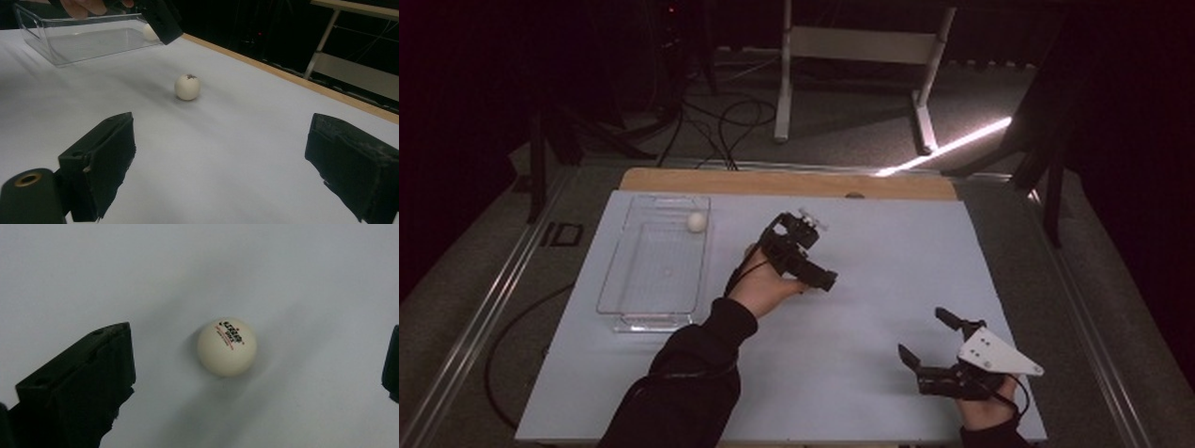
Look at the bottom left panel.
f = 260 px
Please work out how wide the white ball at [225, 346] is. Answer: 3.9 cm, roughly.
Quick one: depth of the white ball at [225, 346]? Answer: It's about 15.8 cm away.
